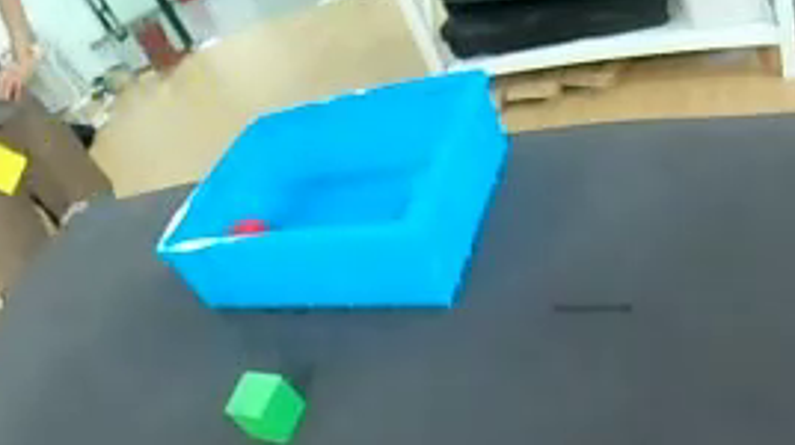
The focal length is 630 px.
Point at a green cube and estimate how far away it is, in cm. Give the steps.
Position in the image: (268, 404)
Edge pixels: (232, 387), (297, 424)
Size in the image = √((297 − 232)² + (424 − 387)²) = 75 px
Real size ≈ 4.5 cm
Depth = focal length × real size / size in the image = 630 × 4.5 / 75 = 37.8 cm
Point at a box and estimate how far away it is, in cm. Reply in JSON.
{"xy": [327, 277], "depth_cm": 39.6}
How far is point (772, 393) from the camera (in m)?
0.269
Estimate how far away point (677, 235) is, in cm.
35.6
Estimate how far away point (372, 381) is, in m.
0.373
